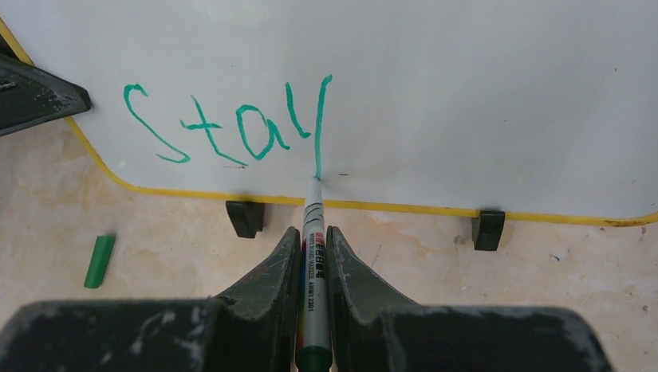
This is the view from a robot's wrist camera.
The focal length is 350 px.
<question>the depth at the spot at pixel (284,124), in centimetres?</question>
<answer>18.8 centimetres</answer>
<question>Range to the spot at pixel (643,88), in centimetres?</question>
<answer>14.1 centimetres</answer>
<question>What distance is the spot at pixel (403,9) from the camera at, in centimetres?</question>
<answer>13.8 centimetres</answer>
